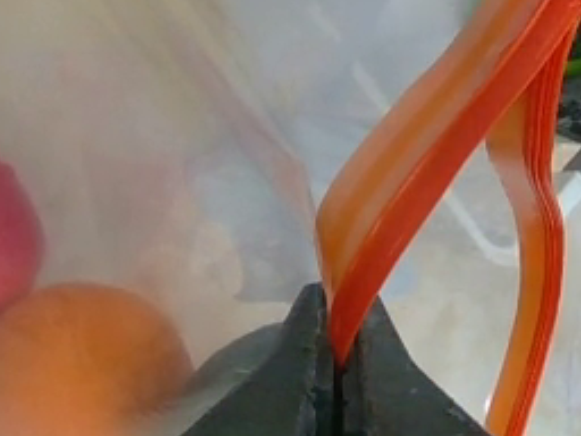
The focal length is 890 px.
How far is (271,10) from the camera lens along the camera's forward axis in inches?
16.57

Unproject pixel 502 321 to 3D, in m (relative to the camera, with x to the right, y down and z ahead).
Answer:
(0.113, 0.055, 0.467)

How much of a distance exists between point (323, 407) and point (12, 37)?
0.32 meters

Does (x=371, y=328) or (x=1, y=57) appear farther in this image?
(x=1, y=57)

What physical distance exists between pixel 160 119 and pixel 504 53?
0.959 ft

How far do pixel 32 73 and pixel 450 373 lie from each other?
24.8cm

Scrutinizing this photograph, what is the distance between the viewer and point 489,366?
1.514ft

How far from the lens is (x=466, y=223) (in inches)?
16.56

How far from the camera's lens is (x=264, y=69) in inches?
16.47

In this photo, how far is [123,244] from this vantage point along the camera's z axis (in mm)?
384

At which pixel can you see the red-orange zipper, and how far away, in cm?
(441,139), 12.2 cm

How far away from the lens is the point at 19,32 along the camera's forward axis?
1.239 ft

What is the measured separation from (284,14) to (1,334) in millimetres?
200

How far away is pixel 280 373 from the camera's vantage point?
105 millimetres

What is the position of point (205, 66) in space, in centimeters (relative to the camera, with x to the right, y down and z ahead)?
(-3.9, -6.9, 40.8)

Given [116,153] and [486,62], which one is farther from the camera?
[116,153]

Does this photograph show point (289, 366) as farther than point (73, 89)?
No

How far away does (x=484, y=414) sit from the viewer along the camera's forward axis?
18.03 inches
